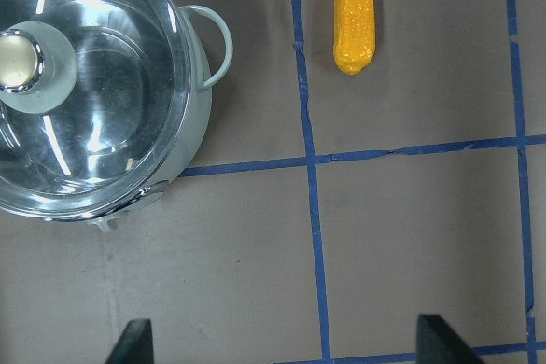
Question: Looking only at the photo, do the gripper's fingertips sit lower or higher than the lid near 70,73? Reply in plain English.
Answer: The gripper's fingertips are lower in the photo.

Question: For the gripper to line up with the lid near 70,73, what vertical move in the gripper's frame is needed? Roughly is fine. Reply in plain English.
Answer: Jog 12 centimeters up.

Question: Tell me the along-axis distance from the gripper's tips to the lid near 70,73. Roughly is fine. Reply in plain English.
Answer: Close to 18 centimeters.

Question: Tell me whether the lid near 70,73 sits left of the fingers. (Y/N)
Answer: Y

